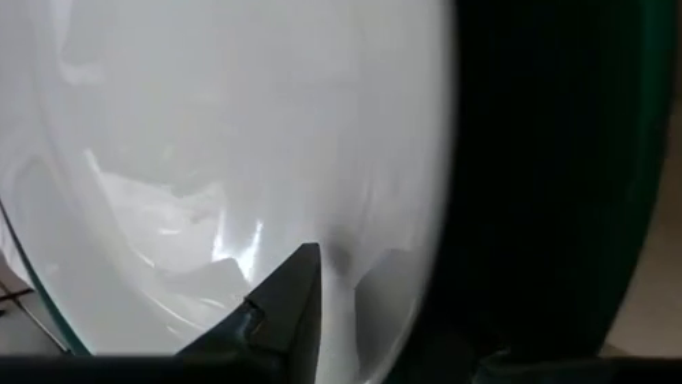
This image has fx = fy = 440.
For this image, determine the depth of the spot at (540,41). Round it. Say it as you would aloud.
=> Four inches
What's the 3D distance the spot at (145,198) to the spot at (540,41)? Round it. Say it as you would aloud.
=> Six inches
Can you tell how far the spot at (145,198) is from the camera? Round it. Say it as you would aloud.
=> Seven inches
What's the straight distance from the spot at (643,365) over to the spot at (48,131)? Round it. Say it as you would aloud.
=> Nine inches
